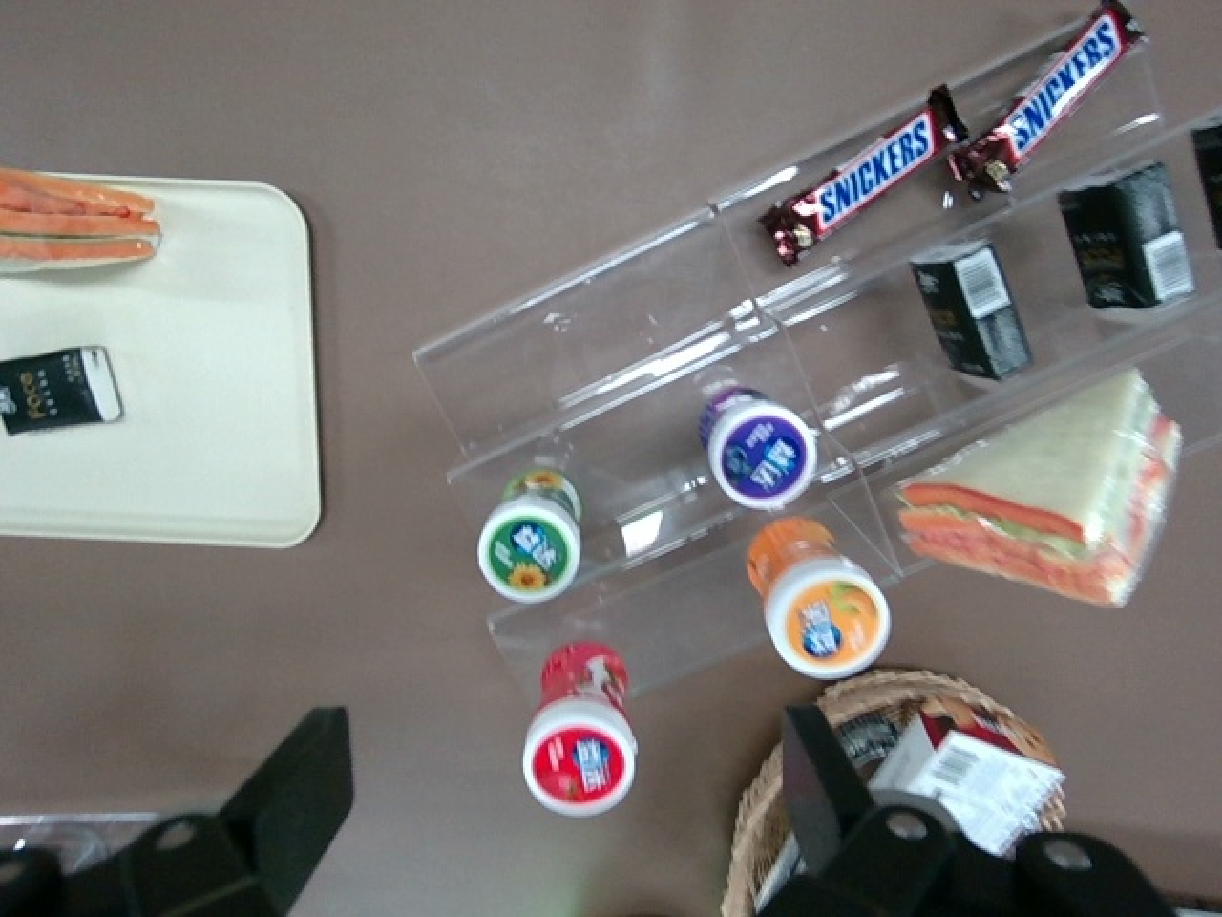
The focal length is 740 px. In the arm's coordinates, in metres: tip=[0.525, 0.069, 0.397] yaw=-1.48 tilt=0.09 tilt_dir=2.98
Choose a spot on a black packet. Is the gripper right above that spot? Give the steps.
Black packet: at (965, 291)
Going straight down, the gripper lands at: (620, 414)
Gap right in the image ≈ 0.190 m
Gap up in the image ≈ 0.084 m
Image right, in the arm's axes = (cos(yaw), sin(yaw)) = (cos(-1.48), sin(-1.48)) = (0.091, -0.996)
Image up, in the arm's axes = (-sin(yaw), cos(yaw)) = (0.996, 0.091)
Move = gap right · image right + gap up · image up = 0.190 · (0.091, -0.996) + 0.084 · (0.996, 0.091) = (0.101, -0.182) m
New position = tip + move = (0.525, 0.069) + (0.101, -0.182) = (0.626, -0.113) m
Distance to move = √(0.101² + (-0.182)²) = 0.208 m
Lined up (within 0.02 m)? 0.208 ≥ 0.02, so no
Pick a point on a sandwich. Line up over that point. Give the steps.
Sandwich: at (1051, 505)
Going straight down, the gripper lands at: (620, 414)
Gap right in the image ≈ 0.195 m
Gap up in the image ≈ -0.009 m
Image right, in the arm's axes = (cos(yaw), sin(yaw)) = (cos(-1.48), sin(-1.48)) = (0.091, -0.996)
Image up, in the arm's axes = (-sin(yaw), cos(yaw)) = (0.996, 0.091)
Move = gap right · image right + gap up · image up = 0.195 · (0.091, -0.996) + (-0.009) · (0.996, 0.091) = (0.009, -0.195) m
New position = tip + move = (0.525, 0.069) + (0.009, -0.195) = (0.534, -0.126) m
Distance to move = √(0.009² + (-0.195)²) = 0.195 m
Already lined up (within 0.02 m)? 0.195 ≥ 0.02, so no
